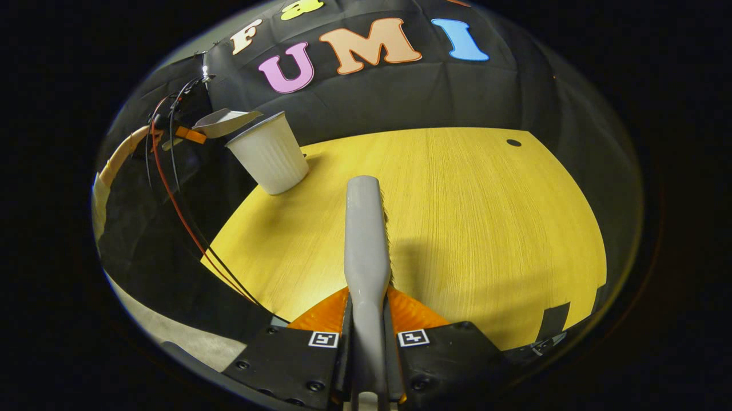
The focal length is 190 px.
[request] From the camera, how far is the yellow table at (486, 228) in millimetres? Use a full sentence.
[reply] The yellow table at (486, 228) lies at roughly 253 mm from the camera.
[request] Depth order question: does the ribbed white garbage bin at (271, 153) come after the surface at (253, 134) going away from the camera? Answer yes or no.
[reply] yes
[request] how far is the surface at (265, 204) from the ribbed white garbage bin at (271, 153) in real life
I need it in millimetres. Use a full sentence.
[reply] A straight line from the ribbed white garbage bin at (271, 153) to the surface at (265, 204) would be 174 mm long.
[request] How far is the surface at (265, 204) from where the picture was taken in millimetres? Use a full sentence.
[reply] Relative to the camera, the surface at (265, 204) sits at a depth of 486 mm.
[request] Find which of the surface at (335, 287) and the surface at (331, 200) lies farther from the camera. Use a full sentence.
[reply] Between the surface at (331, 200) and the surface at (335, 287), the one that lies farther from the camera is the surface at (331, 200).
